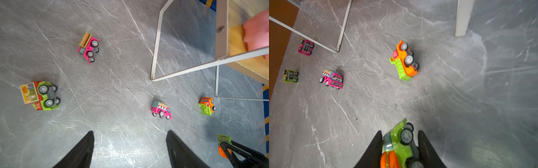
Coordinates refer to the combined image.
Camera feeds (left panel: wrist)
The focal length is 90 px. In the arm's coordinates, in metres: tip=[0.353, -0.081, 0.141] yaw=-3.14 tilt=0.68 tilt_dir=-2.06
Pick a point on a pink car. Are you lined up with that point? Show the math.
Pink car: pixel (161, 109)
Spot straight below the gripper: (110, 113)
Error right in the picture ≈ 0.121 m
Error up in the picture ≈ 0.004 m
Picture right, in the arm's axes = (cos(yaw), sin(yaw)) = (cos(-3.14), sin(-3.14)) = (-1.000, -0.002)
Picture up, in the arm's axes = (-sin(yaw), cos(yaw)) = (0.002, -1.000)
Move = error right · picture right + error up · picture up = 0.121 · (-1.000, -0.002) + 0.004 · (0.002, -1.000) = (-0.121, -0.004) m
Goal = tip + move = (0.353, -0.081) + (-0.121, -0.004) = (0.232, -0.085) m
Distance to move = √((-0.121)² + (-0.004)²) = 0.121 m
Lined up (within 0.02 m)? 0.121 ≥ 0.02, so no
